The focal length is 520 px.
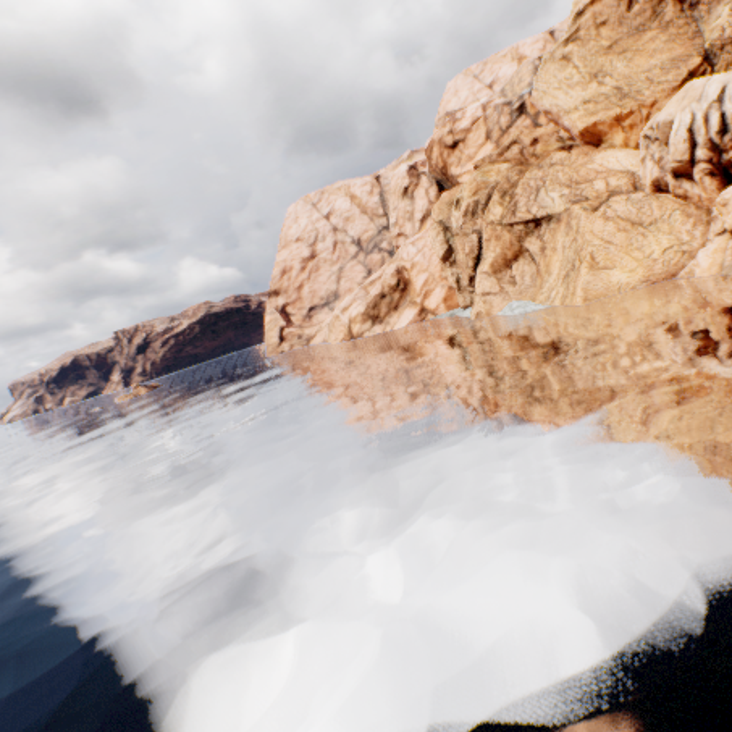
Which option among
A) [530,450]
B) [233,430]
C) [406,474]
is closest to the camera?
[530,450]

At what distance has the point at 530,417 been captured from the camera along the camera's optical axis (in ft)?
62.3

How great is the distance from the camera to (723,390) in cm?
1552

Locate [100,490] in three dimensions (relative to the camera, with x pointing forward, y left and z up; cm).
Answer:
(3141, 1498, -693)

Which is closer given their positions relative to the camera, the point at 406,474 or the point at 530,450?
the point at 530,450

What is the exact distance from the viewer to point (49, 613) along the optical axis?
17092mm

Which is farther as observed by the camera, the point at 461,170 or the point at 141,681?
the point at 461,170

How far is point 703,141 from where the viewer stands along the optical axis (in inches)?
1381

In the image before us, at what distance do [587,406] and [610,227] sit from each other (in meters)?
29.7

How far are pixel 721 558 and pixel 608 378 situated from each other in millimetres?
12062

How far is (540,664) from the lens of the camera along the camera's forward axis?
8.41 meters

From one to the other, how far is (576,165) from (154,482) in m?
45.6

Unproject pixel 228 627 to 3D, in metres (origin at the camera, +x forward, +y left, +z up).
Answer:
(12.62, 3.08, -5.91)

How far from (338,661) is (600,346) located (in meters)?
20.5

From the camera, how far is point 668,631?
8.07m

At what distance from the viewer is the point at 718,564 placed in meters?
8.93

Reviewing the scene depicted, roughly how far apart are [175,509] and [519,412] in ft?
48.7

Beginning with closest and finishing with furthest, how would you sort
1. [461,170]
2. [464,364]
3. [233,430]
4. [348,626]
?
[348,626], [464,364], [233,430], [461,170]

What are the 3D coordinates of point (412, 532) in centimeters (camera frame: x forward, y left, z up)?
(1388, -128, -429)

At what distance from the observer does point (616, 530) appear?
428 inches

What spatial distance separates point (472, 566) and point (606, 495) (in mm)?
3723

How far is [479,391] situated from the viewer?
2477 cm

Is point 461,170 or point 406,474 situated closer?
point 406,474
